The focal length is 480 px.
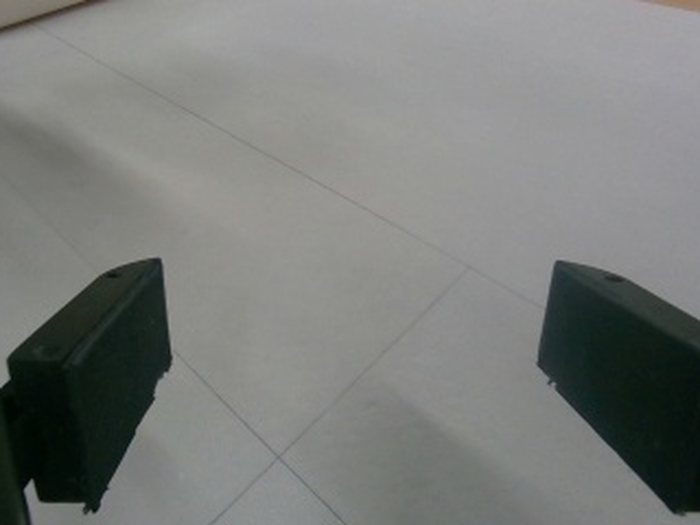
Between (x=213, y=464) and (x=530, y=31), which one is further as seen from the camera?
(x=530, y=31)

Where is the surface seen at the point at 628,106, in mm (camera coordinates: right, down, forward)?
(140, -79, 252)

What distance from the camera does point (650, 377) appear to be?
0.239ft

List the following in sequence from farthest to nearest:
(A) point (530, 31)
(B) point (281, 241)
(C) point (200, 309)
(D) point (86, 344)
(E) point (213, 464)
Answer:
(A) point (530, 31), (B) point (281, 241), (C) point (200, 309), (E) point (213, 464), (D) point (86, 344)

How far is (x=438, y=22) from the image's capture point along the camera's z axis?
1.075ft

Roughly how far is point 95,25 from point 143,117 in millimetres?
150

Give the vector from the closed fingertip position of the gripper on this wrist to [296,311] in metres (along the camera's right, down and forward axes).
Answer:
(-0.017, 0.010, 0.045)

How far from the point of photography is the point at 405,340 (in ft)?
0.50

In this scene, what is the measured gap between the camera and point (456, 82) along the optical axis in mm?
268

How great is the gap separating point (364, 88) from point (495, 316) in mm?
159

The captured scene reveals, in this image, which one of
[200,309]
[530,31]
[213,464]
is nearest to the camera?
[213,464]

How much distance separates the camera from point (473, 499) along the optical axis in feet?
0.39

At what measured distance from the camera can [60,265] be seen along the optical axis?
16.9 centimetres

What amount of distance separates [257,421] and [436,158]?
0.14 m

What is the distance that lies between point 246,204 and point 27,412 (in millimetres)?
140

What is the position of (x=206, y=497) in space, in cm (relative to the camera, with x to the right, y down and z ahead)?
(-3.6, 5.9, 11.6)

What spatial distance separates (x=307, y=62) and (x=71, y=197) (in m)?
0.16

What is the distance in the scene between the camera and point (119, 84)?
0.27 meters

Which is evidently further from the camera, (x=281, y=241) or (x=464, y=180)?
(x=464, y=180)

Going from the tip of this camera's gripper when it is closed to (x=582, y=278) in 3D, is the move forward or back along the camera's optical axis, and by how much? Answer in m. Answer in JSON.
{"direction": "back", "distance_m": 0.026}

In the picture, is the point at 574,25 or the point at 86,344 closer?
the point at 86,344

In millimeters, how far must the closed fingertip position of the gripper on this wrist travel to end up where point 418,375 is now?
45

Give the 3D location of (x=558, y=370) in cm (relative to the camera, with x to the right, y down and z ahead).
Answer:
(3.9, 2.0, 9.3)

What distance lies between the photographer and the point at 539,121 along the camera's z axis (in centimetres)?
24.0

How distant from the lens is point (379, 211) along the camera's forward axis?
19.3 cm

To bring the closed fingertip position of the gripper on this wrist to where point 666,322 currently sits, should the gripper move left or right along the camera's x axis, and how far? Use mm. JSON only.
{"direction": "right", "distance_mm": 46}

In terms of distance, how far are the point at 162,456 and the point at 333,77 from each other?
22.0 cm
